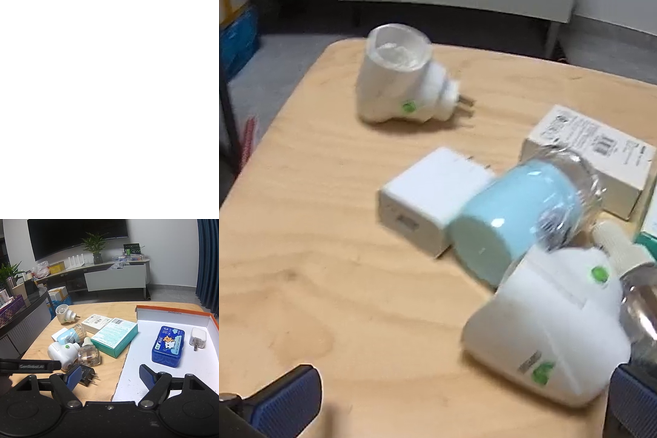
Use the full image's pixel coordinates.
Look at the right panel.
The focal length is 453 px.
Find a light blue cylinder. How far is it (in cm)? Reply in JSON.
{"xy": [518, 221], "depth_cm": 17.5}
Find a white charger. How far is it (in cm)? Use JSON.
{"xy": [430, 203], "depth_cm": 19.5}
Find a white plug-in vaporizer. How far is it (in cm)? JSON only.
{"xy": [547, 330], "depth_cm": 14.1}
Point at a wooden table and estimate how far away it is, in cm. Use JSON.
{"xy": [324, 289], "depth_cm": 18.9}
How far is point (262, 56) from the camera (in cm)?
103.5
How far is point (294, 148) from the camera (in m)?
0.249
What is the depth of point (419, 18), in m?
1.259
